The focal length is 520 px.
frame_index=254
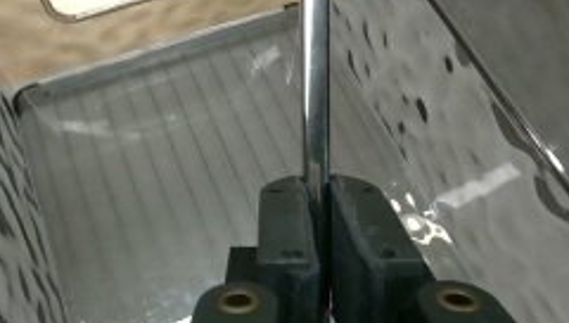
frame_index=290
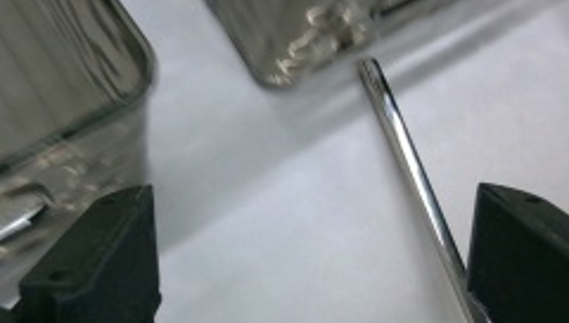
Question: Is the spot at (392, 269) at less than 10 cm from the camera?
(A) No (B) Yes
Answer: (A)

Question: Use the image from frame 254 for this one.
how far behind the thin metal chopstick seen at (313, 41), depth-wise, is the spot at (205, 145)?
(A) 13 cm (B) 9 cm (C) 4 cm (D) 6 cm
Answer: (A)

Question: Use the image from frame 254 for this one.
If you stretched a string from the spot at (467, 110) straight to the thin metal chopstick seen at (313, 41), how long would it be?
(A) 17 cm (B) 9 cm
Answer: (B)

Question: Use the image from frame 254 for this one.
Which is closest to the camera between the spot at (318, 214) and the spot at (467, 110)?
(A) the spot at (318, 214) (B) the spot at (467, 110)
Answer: (A)

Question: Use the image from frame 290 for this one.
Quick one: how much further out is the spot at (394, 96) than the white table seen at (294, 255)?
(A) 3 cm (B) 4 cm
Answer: (A)

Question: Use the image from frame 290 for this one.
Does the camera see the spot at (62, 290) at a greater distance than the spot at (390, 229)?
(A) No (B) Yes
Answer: (A)

